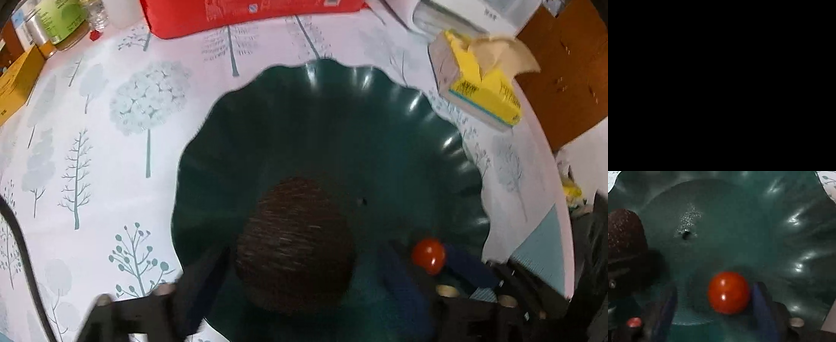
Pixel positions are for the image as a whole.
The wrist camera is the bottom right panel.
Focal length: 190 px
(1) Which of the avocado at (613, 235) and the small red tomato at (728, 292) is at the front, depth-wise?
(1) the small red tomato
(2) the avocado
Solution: 1
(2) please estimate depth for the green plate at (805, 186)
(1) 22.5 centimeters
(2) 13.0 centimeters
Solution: 2
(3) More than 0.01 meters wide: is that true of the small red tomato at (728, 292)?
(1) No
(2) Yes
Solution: 2
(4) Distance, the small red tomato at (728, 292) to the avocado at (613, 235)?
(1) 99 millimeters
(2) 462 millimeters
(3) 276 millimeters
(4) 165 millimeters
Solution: 1
